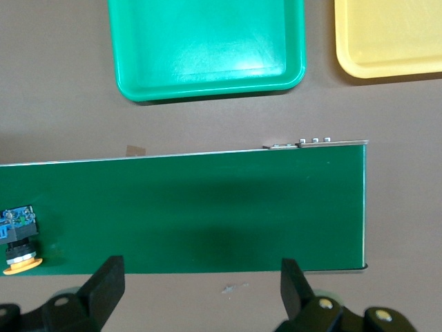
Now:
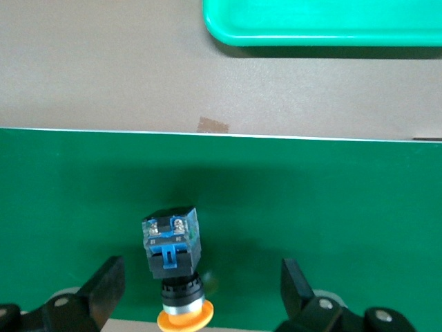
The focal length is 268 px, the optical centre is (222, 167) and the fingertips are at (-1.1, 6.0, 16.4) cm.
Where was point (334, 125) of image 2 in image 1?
[212, 142]
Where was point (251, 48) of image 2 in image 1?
[150, 101]
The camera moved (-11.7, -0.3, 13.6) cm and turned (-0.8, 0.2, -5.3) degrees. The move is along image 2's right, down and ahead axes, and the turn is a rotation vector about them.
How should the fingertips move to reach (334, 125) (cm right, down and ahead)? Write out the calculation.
Same point in image 1: (212, 142)
Lens distortion: small
With the camera's turn undone = (212, 142) rotated by (0.8, -0.2, 5.3) degrees = (214, 137)
Parallax in x = 214 - 334 = -120 px
Pixels from centre = 214 - 222 = -8 px
Depth = (focal length * move right - pixels from centre * move ahead) / parallax = (268 * (-11.7) - (-8) * 13.6) / (-120) = (-3135.6 - (-108.8)) / (-120) = -3026.8 / (-120) = 25.2 cm
Right of the camera = (x - centre x) * depth / focal length = (334 - 222) * 25.2 / 268 = 10.5 cm
Down from the camera = (y - centre y) * depth / focal length = (125 - 167) * 25.2 / 268 = -3.9 cm
From the fingertips = (right, down, depth) - fingertips = (10.5, -3.9, 25.2) - (-1.1, 6.0, 16.4) = (11.6, -9.9, 8.8) cm
Between the fingers? no
